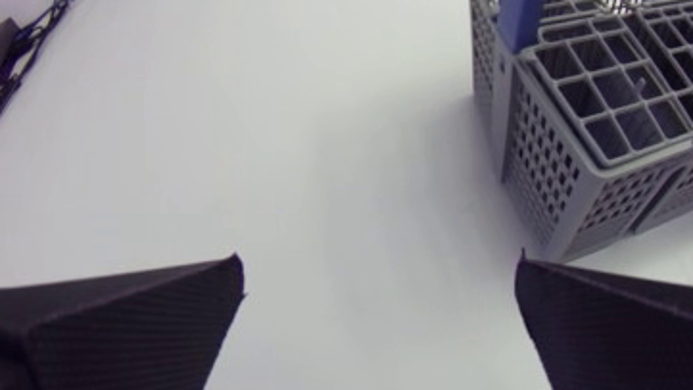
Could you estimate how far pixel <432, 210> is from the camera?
272 millimetres
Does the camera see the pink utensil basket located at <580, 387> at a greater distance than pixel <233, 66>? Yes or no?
Not in this picture
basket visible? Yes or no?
Yes
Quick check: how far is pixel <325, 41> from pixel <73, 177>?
279 millimetres
